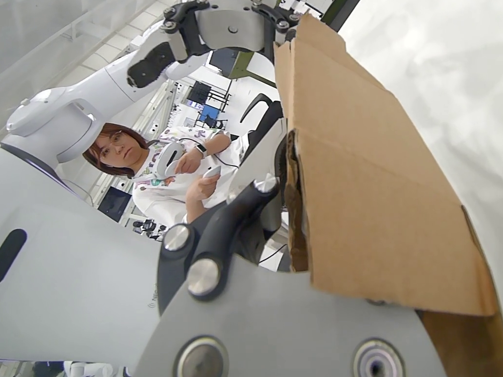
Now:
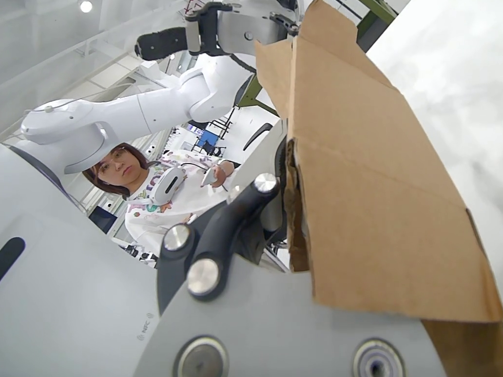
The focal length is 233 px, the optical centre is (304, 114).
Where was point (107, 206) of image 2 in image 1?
[120, 185]
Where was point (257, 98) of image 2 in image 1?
[248, 68]
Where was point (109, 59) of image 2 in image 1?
[97, 40]
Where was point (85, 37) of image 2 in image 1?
[69, 19]
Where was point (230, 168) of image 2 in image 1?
[229, 141]
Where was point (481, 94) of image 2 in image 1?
[466, 51]
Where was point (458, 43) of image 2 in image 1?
out of view
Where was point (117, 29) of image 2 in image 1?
[100, 8]
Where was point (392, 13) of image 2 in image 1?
out of view
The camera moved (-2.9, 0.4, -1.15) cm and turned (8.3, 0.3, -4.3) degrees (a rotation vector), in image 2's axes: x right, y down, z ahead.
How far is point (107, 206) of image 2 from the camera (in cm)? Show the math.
Same point in image 1: (120, 185)
Lens distortion: too large to triangulate
Depth ≈ 393.3 cm
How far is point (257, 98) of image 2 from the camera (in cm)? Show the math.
Same point in image 1: (248, 68)
Lens distortion: small
With the camera's turn undone = (248, 68) rotated by (-8.3, -0.3, 4.3) degrees = (250, 98)
Parallax in x = 250 − 257 = -7 px, too small to triangulate
Depth ≈ 108.3 cm
